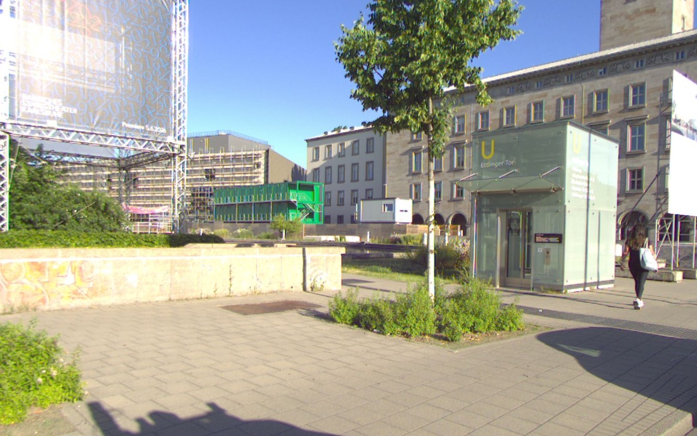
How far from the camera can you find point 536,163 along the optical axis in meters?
14.0

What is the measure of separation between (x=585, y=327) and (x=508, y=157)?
7.22m

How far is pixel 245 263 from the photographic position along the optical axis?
10405 millimetres

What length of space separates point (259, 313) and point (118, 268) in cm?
261

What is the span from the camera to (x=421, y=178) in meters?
74.2

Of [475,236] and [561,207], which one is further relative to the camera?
[475,236]

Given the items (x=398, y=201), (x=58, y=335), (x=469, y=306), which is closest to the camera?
(x=58, y=335)

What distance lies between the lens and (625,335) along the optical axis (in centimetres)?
760

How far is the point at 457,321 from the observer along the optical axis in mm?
7431

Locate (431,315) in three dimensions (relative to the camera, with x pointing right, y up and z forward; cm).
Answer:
(115, -130, 726)

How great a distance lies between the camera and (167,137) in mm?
15093

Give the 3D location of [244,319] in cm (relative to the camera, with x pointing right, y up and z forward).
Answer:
(-153, -143, 763)

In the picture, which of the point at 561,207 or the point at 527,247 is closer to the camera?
the point at 561,207

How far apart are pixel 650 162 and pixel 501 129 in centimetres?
4607

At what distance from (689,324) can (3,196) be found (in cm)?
1506

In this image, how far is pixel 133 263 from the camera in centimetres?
888

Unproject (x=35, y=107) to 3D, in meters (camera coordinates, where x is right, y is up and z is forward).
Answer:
(-8.19, 2.78, 13.73)

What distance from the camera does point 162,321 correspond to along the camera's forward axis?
24.0 ft

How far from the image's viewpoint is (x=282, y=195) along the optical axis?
77.3m

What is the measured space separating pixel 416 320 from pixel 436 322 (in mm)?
749

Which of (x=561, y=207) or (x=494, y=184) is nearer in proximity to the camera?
(x=561, y=207)

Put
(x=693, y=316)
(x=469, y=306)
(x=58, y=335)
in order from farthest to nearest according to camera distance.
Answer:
(x=693, y=316), (x=469, y=306), (x=58, y=335)

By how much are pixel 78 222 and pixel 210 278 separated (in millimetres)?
6995
